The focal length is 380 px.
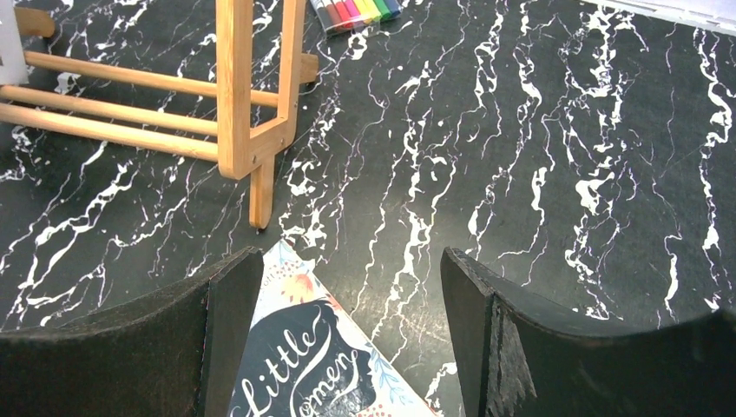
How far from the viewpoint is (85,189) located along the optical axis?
389mm

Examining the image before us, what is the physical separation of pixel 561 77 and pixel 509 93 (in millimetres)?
71

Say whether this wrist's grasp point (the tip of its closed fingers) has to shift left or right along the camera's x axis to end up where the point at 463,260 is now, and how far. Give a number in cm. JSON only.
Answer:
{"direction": "right", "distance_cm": 4.0}

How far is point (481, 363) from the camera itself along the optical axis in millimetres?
99

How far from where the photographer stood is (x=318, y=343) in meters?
0.293

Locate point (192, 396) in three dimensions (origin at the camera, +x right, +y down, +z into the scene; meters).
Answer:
(-0.042, 0.044, 0.090)

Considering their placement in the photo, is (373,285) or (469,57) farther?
(469,57)

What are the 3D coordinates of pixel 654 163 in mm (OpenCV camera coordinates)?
(315, -54, 409)

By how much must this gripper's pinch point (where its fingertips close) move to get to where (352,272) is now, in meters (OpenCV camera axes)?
(-0.007, 0.040, 0.212)

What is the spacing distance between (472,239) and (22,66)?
0.507 metres

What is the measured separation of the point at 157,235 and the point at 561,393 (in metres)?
0.394

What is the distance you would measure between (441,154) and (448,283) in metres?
0.292

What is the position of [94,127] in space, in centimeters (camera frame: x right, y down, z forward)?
(-23.1, -7.2, 31.3)

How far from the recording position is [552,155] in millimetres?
411

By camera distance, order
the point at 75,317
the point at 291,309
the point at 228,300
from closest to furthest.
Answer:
1. the point at 228,300
2. the point at 291,309
3. the point at 75,317

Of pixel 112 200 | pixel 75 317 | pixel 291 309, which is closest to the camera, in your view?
pixel 291 309

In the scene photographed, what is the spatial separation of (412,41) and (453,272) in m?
0.416

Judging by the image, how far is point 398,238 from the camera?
0.374 m

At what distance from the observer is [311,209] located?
0.384 meters

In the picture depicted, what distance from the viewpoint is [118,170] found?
398 millimetres

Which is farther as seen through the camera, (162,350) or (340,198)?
(340,198)

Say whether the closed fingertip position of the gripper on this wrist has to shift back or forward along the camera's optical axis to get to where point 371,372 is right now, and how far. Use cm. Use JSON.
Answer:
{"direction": "forward", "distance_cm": 13.4}

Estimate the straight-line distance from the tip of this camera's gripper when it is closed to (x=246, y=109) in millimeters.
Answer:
175

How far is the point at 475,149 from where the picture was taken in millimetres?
413

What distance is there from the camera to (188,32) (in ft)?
1.546

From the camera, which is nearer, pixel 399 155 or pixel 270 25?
pixel 399 155

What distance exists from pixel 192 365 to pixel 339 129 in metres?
0.355
